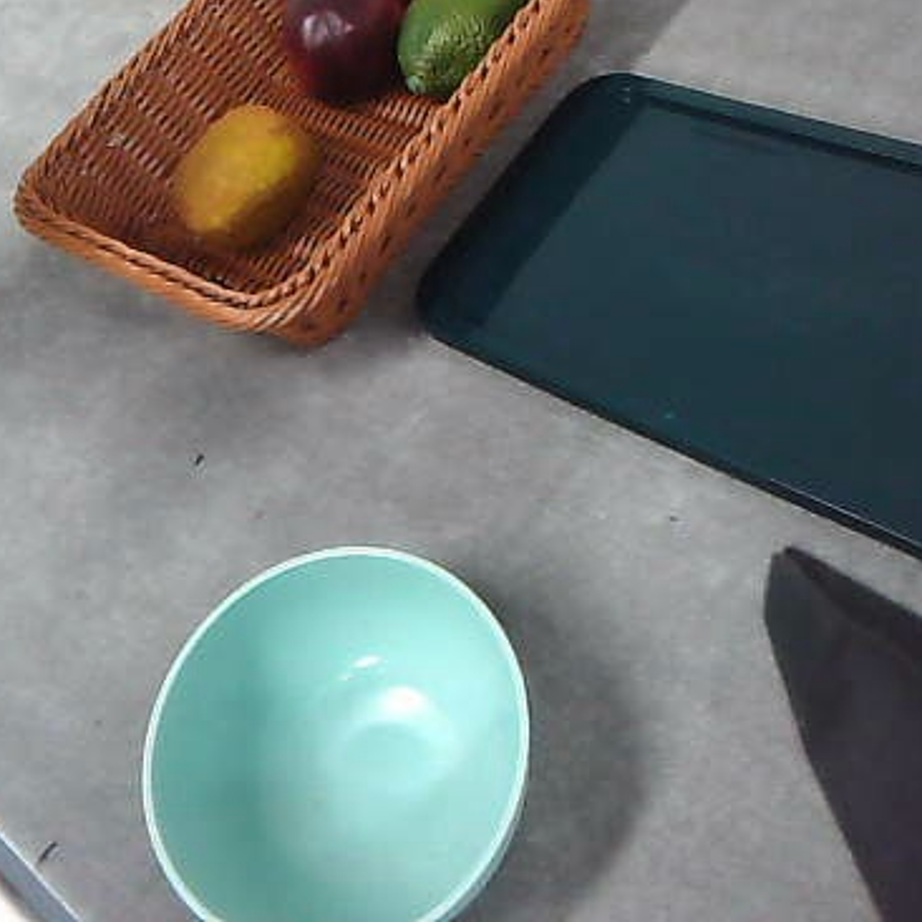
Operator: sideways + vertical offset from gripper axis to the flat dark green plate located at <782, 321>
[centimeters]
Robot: 16.3 cm right and 8.6 cm down
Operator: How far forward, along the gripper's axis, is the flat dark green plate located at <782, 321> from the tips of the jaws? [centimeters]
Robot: 29.5 cm
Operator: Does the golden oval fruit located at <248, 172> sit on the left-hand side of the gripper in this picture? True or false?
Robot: True
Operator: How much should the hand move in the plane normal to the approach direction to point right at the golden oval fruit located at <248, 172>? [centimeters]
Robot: 4.4 cm left and 5.1 cm down
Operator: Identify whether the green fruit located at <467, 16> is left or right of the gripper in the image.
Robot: Right
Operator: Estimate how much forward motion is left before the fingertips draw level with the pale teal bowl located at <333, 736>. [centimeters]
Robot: 20.5 cm
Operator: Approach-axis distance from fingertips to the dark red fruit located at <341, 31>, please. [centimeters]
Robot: 43.8 cm
